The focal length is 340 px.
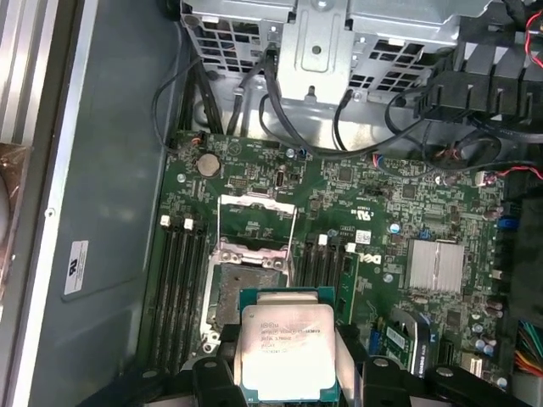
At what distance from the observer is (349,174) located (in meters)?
0.302

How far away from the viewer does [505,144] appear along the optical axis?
0.981ft

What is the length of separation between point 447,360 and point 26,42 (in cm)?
50.4

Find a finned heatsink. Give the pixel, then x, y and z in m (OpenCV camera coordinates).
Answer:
[436,265], at (0.143, 0.050, 0.286)

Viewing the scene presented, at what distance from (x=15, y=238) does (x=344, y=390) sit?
0.160 metres

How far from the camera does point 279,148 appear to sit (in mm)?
305

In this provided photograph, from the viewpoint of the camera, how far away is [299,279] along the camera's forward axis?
29.6 centimetres

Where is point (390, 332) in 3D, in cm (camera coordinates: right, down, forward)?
(9.4, 9.7, 25.9)

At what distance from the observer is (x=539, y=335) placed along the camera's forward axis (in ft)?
0.854

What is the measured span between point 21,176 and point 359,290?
1.099 feet

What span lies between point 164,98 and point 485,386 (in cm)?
28.2

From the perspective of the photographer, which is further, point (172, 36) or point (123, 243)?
point (172, 36)

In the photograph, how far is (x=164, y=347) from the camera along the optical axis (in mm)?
295

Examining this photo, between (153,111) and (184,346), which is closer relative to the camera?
(153,111)

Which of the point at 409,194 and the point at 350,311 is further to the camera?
the point at 409,194

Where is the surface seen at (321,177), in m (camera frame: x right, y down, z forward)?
(0.046, -0.027, 0.303)

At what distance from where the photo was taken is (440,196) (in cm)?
29.9

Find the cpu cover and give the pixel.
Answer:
(257, 203)

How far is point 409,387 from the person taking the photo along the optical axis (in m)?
0.106
